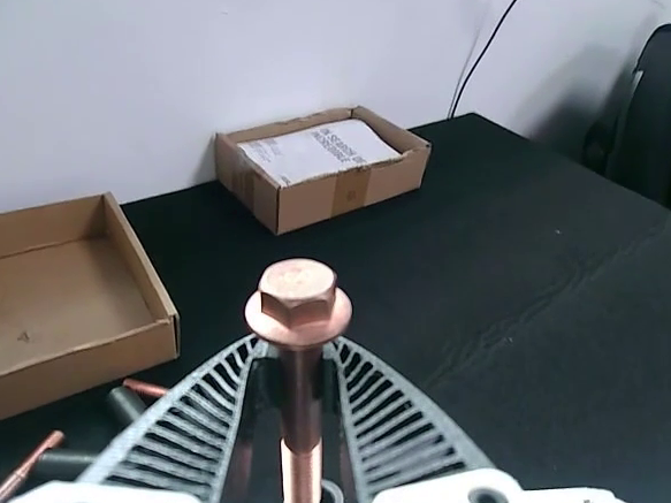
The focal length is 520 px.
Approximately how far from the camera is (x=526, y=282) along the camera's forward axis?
1.555 feet

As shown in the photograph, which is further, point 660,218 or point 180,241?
point 660,218

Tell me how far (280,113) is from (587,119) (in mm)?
708

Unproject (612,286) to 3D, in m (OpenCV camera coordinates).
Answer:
(0.260, 0.032, 0.492)

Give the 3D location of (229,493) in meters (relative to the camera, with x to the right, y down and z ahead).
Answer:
(-0.017, 0.039, 0.086)

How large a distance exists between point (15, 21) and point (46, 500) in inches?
15.02

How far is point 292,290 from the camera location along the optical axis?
0.357 feet

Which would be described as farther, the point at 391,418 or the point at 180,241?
the point at 180,241

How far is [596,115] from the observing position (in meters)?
1.005

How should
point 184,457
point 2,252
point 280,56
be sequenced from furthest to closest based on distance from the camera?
point 280,56 → point 2,252 → point 184,457

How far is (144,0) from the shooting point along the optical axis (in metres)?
0.398

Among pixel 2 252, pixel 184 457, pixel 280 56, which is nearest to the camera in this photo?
pixel 184 457

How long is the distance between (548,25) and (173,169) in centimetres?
56.7

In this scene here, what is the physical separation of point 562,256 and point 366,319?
232 millimetres

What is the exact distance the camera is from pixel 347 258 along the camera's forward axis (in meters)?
0.459

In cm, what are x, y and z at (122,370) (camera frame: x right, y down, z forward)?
(-13.3, 7.4, 32.9)

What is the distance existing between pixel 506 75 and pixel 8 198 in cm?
63.6

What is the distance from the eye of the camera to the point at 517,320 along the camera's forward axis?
0.434 metres

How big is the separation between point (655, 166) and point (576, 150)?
171 millimetres

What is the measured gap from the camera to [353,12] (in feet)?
1.717

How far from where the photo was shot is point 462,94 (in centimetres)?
71.1

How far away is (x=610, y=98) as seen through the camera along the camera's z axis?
100.2 centimetres

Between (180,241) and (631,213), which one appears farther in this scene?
(631,213)
